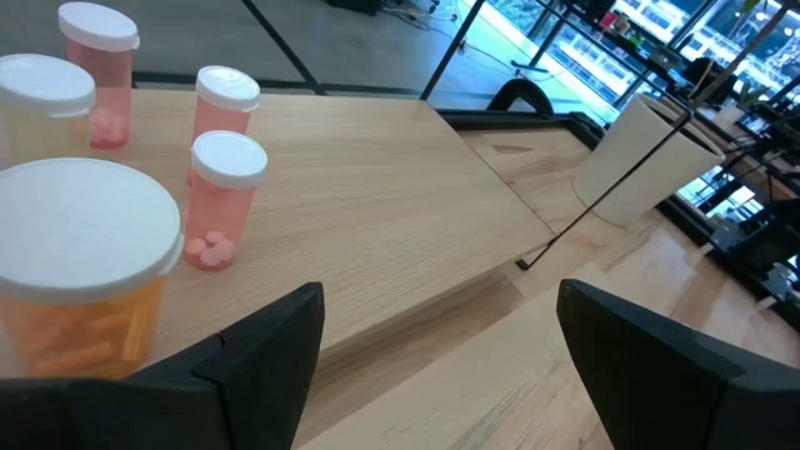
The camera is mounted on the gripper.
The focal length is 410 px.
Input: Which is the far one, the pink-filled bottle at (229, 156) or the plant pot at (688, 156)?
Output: plant pot
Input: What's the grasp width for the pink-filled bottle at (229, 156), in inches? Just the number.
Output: 0.9
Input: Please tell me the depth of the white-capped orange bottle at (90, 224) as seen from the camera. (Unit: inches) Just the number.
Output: 3.8
